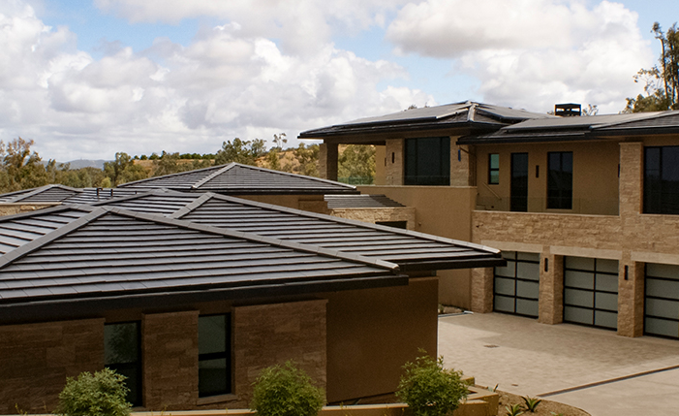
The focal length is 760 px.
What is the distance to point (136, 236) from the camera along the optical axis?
1328 centimetres

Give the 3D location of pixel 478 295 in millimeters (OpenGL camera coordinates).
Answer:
(5636, -3512, -30263)

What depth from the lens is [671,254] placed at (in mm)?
23978

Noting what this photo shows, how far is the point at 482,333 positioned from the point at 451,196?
22.7 ft

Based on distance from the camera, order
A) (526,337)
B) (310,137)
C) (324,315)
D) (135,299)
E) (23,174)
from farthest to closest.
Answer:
1. (23,174)
2. (310,137)
3. (526,337)
4. (324,315)
5. (135,299)

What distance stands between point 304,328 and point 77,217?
15.8 feet

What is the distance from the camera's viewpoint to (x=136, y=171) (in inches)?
3030

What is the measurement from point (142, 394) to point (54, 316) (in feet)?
6.43

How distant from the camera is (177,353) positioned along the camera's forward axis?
12.0 meters

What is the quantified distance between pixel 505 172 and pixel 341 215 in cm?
708

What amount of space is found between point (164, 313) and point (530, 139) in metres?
19.4

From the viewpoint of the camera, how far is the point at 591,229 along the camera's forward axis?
26.2m

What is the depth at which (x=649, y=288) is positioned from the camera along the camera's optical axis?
2541 centimetres

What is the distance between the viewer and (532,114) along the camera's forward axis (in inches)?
1413

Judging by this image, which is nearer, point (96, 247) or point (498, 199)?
point (96, 247)

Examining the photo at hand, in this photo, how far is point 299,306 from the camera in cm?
1307

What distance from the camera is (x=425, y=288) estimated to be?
15.1 metres

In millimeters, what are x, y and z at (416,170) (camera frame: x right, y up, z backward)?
(3507, 1702, -33883)

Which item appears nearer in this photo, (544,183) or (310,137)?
(544,183)

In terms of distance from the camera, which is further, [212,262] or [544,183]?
[544,183]

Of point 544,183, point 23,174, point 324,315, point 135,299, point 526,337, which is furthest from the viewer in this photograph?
point 23,174

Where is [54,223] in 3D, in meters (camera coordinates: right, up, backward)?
(-5.26, -0.28, -14.28)

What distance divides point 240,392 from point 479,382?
818cm
